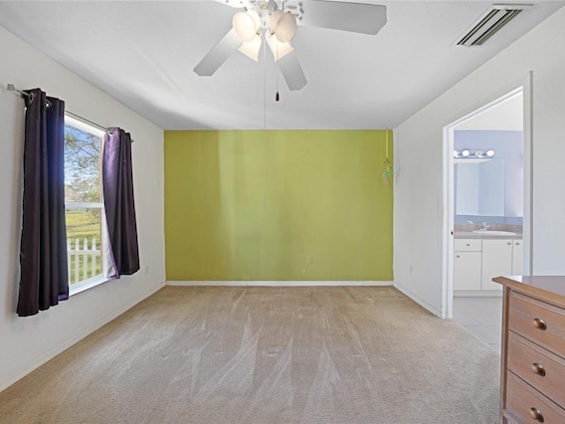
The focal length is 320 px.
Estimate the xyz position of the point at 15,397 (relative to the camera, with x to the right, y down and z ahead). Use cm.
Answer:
(-170, 118, 206)

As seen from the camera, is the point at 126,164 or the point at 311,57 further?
the point at 126,164

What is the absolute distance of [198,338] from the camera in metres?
3.00

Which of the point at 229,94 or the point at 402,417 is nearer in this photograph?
the point at 402,417

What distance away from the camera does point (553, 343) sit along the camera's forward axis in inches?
54.2

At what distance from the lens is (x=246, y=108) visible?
3891 millimetres

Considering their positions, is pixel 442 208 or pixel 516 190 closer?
pixel 442 208

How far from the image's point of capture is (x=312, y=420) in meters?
1.84

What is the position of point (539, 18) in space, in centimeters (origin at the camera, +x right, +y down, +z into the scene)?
(162, -122, 205)

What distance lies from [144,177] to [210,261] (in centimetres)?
159

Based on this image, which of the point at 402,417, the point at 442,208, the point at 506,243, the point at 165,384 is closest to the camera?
the point at 402,417

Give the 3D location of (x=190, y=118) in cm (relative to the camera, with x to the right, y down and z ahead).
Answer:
(-124, -126, 438)

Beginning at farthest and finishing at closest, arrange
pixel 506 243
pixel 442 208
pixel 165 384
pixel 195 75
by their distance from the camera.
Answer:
pixel 506 243 > pixel 442 208 > pixel 195 75 > pixel 165 384

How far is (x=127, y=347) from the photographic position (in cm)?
280

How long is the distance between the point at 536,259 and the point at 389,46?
180 cm

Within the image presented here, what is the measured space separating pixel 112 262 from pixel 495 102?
12.7 feet

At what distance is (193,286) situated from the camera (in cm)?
503

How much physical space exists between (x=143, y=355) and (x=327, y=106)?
3.18 metres

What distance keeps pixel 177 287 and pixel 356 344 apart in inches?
123

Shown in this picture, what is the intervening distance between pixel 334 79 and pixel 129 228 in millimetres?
2715

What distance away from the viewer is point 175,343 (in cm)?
289

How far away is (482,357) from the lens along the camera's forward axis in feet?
8.55

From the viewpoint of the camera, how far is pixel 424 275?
157 inches
